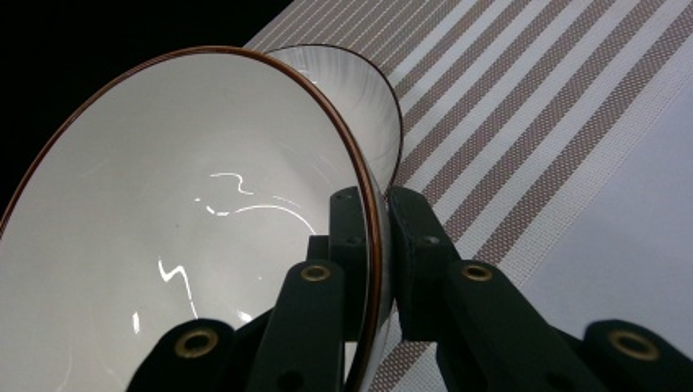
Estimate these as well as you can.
point (x=456, y=358) vs the bowl located at (x=178, y=227) nearer - Point (x=456, y=358)
point (x=384, y=289) vs point (x=672, y=267) nearer - Point (x=384, y=289)
point (x=125, y=183) vs point (x=311, y=371) nearer - Point (x=311, y=371)
point (x=646, y=302) range from camera - 149 millimeters
